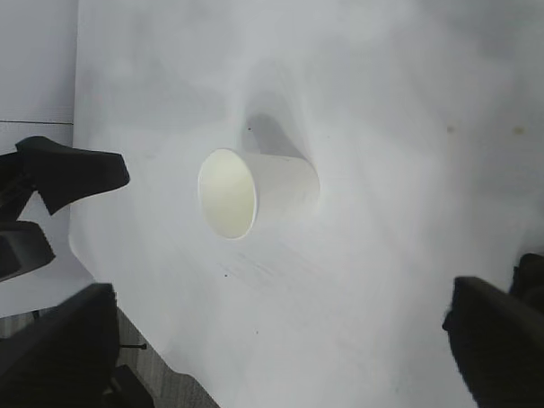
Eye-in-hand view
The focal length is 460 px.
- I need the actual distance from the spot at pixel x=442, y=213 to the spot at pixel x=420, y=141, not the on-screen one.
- Close to 0.050 metres.
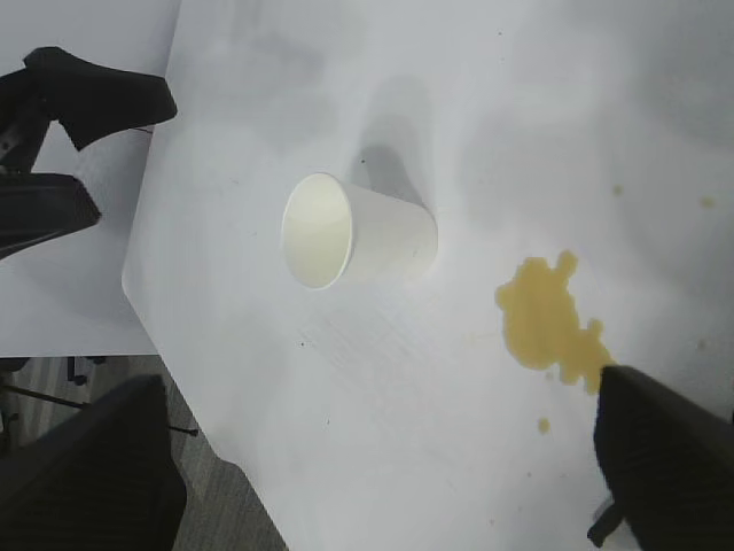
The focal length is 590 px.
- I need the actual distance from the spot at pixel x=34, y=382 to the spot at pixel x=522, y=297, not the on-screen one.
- Close to 3.687 metres.
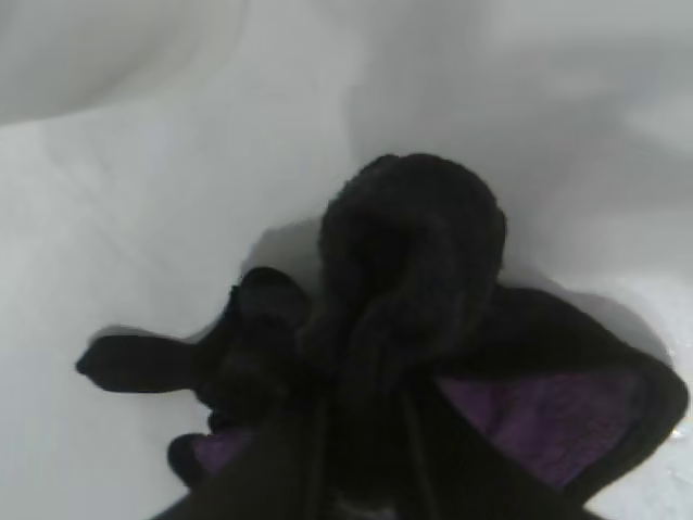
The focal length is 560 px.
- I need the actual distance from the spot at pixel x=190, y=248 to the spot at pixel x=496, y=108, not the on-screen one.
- Close to 0.093 metres.
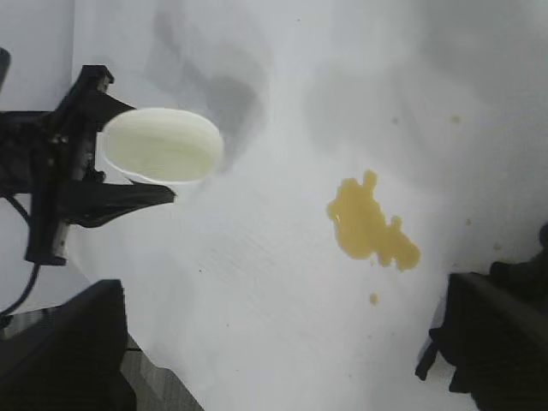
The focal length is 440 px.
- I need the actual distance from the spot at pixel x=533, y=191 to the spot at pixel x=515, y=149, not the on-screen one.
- Close to 0.025 metres.
